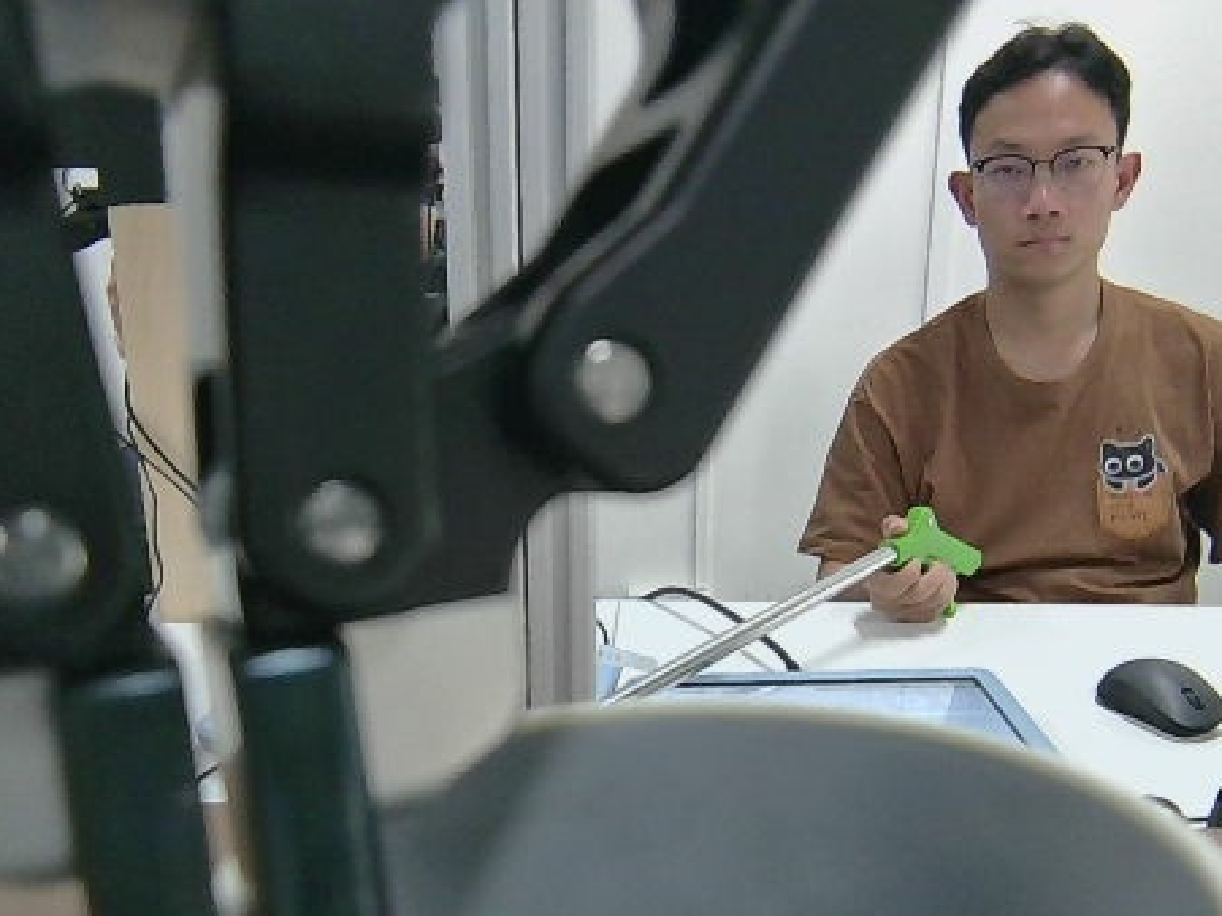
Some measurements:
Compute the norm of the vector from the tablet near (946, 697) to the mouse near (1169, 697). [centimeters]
17.9 cm
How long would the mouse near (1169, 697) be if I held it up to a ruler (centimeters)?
9.3 cm
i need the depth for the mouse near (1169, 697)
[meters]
0.985 m
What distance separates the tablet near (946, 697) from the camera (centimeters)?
97.0 cm
